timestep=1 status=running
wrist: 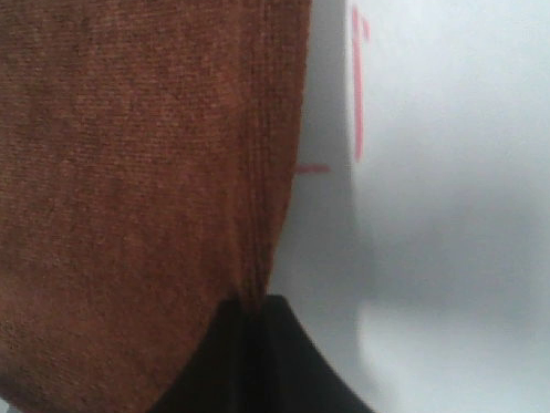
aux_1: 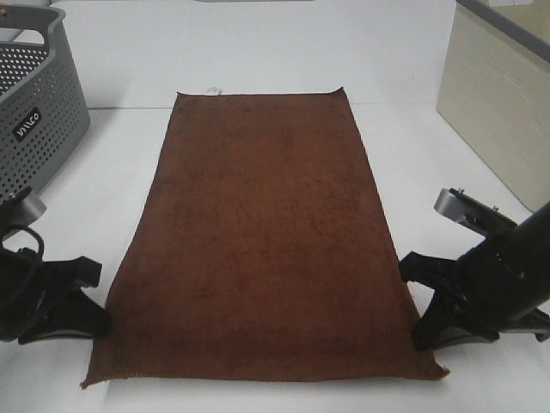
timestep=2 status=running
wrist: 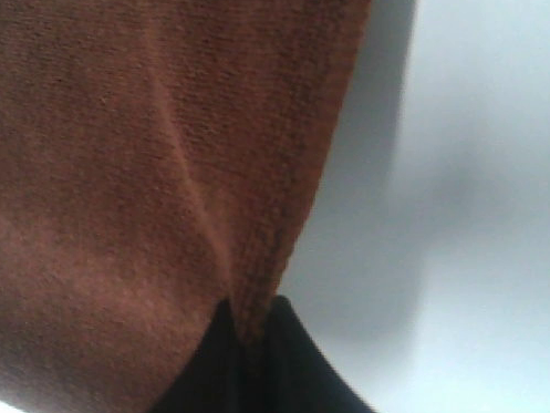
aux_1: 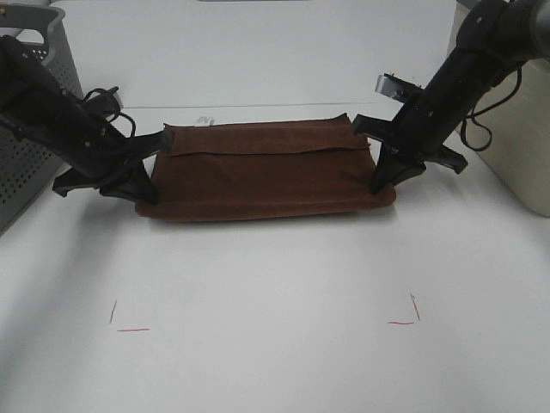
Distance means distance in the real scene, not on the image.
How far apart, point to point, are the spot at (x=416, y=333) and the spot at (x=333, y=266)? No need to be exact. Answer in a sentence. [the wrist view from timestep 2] It's about 1 inch.
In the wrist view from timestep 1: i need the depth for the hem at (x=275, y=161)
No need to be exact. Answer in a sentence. Its depth is about 5 inches.
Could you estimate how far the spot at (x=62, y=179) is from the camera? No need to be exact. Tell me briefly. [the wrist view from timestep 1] Depth: 7 inches.
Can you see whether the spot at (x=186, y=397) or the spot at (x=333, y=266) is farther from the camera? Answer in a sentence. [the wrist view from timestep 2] The farther one is the spot at (x=333, y=266).
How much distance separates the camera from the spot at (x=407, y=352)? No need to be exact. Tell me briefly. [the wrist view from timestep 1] 6 inches or so.
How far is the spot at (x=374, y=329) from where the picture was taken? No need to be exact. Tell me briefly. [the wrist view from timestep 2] 6 inches.
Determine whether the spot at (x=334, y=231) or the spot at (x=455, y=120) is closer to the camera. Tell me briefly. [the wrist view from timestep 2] Looks like the spot at (x=455, y=120).
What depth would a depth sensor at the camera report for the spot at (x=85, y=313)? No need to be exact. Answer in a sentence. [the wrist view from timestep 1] It's 7 inches away.
